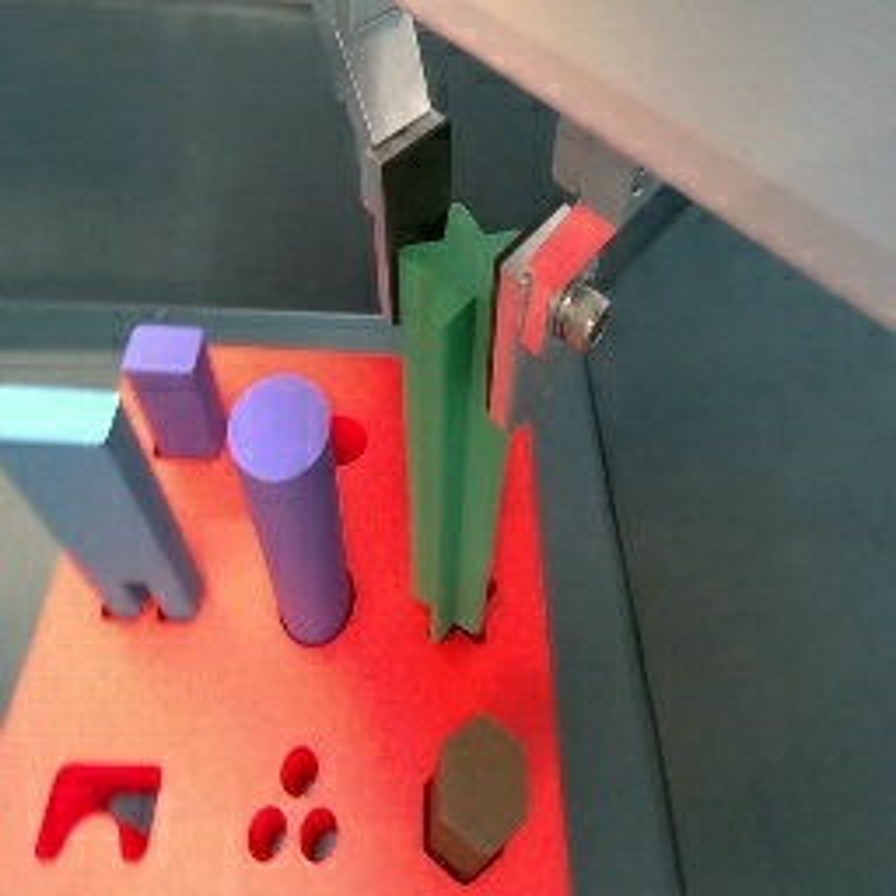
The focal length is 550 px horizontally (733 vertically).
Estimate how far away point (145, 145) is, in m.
0.342
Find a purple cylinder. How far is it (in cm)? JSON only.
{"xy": [278, 435], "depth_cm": 17.3}
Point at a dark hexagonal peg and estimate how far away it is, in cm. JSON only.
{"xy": [477, 799], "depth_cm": 17.6}
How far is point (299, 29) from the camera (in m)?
0.316
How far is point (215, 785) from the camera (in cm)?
21.8
